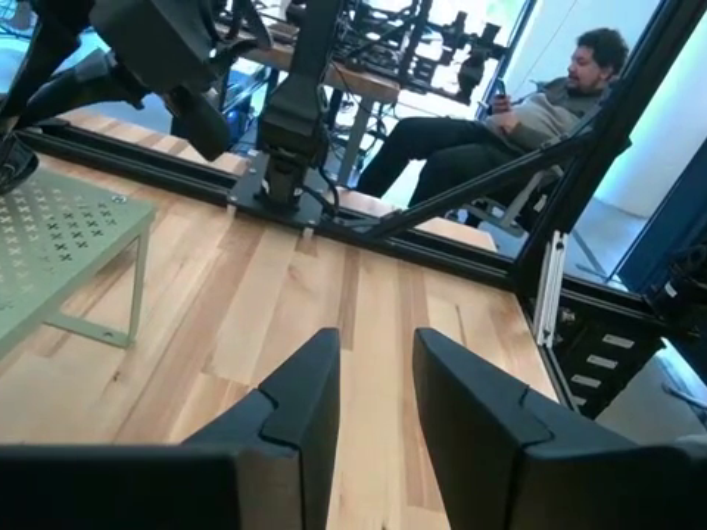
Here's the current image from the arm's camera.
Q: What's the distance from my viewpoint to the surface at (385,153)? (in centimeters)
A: 248.9 centimeters
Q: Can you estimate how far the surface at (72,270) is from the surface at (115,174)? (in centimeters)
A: 42.2 centimeters
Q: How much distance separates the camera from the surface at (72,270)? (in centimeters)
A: 25.7 centimeters
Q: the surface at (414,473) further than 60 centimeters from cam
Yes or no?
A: no
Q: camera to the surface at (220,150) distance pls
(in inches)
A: 12.6 inches
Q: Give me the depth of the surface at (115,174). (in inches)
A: 24.7 inches
